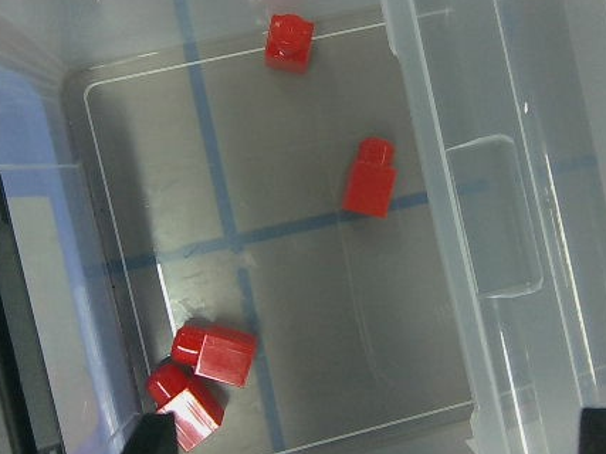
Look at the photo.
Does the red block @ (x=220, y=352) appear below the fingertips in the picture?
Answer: no
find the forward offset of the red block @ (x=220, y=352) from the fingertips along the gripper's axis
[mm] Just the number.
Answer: 287
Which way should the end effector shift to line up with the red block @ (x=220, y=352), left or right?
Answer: left
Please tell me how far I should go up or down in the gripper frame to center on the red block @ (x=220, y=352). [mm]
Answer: down: 89
